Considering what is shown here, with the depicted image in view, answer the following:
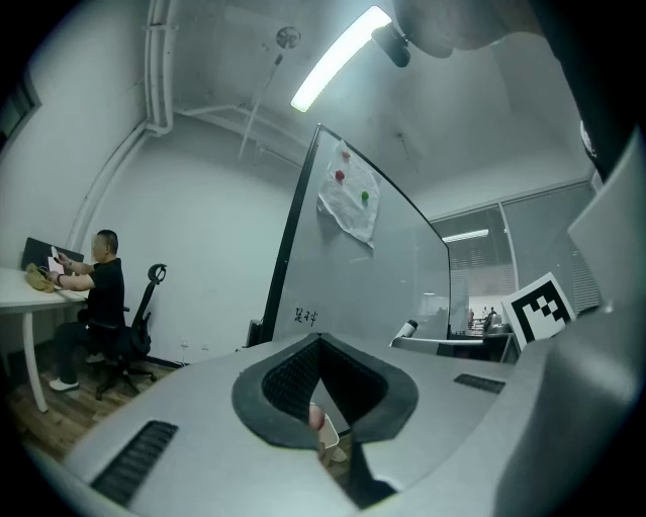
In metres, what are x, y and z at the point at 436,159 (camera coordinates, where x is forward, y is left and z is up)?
(1.798, -1.749, 1.527)

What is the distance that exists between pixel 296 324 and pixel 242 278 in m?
1.665

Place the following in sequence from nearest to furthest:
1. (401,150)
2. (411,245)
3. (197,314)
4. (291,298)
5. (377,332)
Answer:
(291,298) → (377,332) → (411,245) → (197,314) → (401,150)

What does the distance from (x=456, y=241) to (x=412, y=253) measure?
1459mm

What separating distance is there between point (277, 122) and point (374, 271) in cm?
251.5

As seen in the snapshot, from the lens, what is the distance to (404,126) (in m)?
1.542

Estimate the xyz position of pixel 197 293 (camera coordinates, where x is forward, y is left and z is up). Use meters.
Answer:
(1.340, 1.346, -0.382)

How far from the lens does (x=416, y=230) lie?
58.9cm

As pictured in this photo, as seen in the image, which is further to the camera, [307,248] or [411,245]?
[411,245]

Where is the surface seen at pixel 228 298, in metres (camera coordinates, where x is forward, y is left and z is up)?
(1.534, 1.064, -0.460)

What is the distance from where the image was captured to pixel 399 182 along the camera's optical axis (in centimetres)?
225.3

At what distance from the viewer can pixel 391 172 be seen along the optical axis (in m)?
2.376

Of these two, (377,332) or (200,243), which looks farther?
(200,243)

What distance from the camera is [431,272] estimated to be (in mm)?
644

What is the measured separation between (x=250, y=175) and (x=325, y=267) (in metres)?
2.183

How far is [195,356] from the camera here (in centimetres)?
119.5

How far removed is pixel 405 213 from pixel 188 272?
76.70 inches

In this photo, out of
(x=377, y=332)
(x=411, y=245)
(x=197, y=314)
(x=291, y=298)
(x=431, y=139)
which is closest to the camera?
(x=291, y=298)

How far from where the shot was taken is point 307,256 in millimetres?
287

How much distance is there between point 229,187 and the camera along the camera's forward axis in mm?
1667

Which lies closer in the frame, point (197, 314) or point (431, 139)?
point (197, 314)

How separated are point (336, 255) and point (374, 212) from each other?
0.204 meters

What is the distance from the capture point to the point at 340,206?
350 mm
